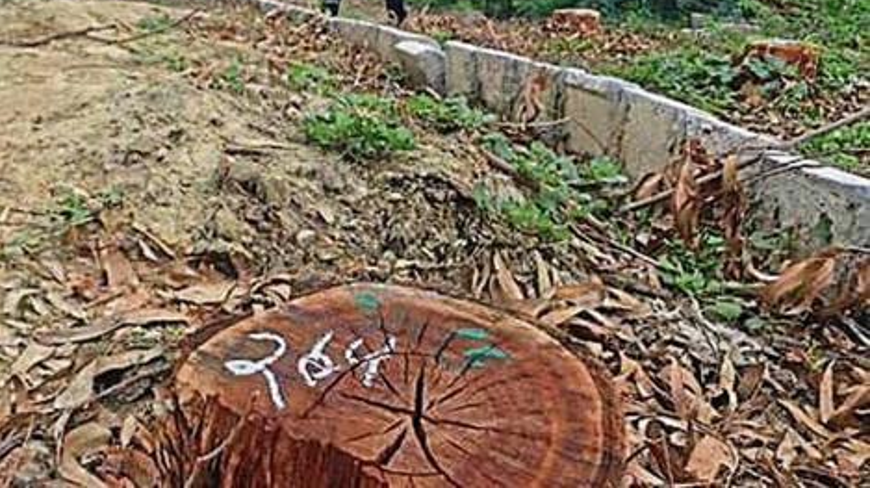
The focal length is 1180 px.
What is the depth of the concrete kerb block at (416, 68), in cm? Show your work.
Endpoints: (394, 44), (443, 90)
Actual span ≈ 33.5 cm
Span in the image = √((443 − 394)² + (90 − 44)²) = 67 px
Distance from the camera = focal length × actual span / span in the image = 1180 × 33.5 / 67 = 590.0 cm
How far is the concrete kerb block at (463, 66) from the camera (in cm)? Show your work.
Endpoints: (459, 41), (461, 95)
Actual span ≈ 25.9 cm
Span in the image = √((461 − 459)² + (95 − 41)²) = 54 px
Distance from the camera = focal length × actual span / span in the image = 1180 × 25.9 / 54 = 566.0 cm
